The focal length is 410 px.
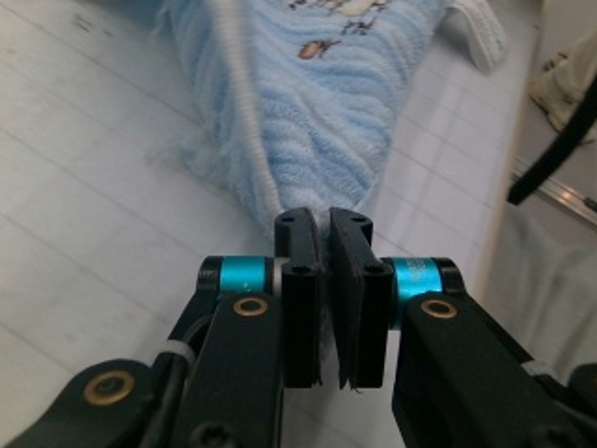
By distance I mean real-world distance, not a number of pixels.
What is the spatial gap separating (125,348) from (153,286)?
0.054 feet

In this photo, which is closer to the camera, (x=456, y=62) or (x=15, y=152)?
(x=15, y=152)

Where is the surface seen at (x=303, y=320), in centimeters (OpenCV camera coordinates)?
(0.1, 1.8, 7.6)

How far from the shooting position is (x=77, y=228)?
0.342ft

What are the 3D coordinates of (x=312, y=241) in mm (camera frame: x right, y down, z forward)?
(3, 4, 85)

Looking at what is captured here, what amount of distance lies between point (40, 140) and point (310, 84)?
8.6 centimetres

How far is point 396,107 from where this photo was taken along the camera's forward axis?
5.96 inches

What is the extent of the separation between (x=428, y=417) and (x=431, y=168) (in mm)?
109

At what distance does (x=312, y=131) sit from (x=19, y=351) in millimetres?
93

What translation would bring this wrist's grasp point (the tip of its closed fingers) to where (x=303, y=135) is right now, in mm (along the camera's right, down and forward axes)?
(-3, -33, 2)

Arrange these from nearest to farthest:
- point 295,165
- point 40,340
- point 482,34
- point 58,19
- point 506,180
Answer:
1. point 40,340
2. point 295,165
3. point 58,19
4. point 506,180
5. point 482,34

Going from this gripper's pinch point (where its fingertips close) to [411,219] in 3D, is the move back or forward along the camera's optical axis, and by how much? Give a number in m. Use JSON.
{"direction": "forward", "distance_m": 0.028}

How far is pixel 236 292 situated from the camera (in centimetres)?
7.9

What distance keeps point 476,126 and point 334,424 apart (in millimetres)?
139

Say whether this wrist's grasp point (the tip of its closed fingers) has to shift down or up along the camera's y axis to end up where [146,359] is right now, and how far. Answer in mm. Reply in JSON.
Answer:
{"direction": "down", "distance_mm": 25}

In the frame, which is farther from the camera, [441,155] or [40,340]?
[441,155]

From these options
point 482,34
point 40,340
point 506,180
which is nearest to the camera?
point 40,340

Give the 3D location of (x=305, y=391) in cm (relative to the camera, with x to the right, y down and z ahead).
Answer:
(0.2, 4.2, 10.2)

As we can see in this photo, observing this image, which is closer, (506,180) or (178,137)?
(178,137)

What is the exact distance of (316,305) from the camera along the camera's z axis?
0.075 metres

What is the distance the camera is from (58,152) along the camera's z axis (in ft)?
0.373

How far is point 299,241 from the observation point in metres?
0.085

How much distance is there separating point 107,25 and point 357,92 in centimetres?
9.5

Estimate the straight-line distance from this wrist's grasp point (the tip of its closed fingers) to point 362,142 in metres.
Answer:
0.038

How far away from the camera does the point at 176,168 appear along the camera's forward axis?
12.2 cm

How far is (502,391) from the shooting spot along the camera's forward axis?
53 millimetres

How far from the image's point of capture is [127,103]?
0.425 feet
